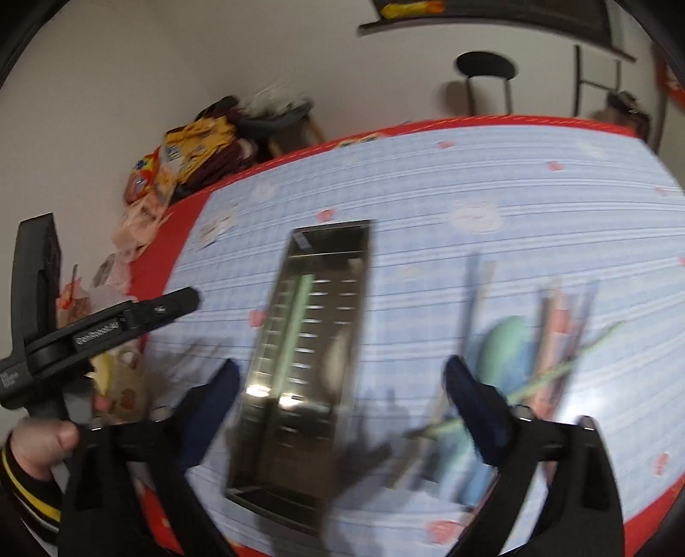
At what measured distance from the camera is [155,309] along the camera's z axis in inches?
5.48

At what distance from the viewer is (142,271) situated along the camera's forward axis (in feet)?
1.61

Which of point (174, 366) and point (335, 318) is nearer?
point (335, 318)

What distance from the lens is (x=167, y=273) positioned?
1.433ft

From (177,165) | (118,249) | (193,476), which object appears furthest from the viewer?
(177,165)

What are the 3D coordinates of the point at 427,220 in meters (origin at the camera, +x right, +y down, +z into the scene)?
(0.102, -0.076, 0.292)

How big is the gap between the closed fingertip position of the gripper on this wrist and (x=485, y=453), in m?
0.08

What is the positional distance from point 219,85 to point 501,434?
1.40m

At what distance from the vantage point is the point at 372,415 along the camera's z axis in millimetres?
204

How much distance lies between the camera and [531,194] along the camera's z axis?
0.849 feet

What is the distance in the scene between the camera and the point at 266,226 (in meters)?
0.39

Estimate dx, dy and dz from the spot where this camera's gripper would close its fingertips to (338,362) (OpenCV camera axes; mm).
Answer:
(-4, 35, 110)

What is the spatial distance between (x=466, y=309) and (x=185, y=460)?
0.24 m

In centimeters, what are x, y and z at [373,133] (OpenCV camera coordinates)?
(6.3, -28.9, 44.3)

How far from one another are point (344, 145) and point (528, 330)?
0.43 meters

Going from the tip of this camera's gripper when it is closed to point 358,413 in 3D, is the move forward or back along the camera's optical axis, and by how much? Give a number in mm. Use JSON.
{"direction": "forward", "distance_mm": 79}

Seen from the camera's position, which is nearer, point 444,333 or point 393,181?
point 444,333

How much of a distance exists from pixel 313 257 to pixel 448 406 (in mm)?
223

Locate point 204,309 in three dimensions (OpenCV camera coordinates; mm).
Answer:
(-195, 35, 341)

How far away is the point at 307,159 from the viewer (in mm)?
463

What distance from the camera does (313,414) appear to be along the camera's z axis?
22.0 centimetres

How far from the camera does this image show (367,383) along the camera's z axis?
22.1cm

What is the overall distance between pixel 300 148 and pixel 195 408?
129.2cm

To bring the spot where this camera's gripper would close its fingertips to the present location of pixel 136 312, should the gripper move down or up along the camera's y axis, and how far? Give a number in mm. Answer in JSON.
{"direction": "up", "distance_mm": 21}

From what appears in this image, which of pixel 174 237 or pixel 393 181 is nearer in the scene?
pixel 393 181

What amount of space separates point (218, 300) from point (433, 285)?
27.9 cm

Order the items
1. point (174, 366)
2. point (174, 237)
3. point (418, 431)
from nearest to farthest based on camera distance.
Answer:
point (418, 431), point (174, 366), point (174, 237)
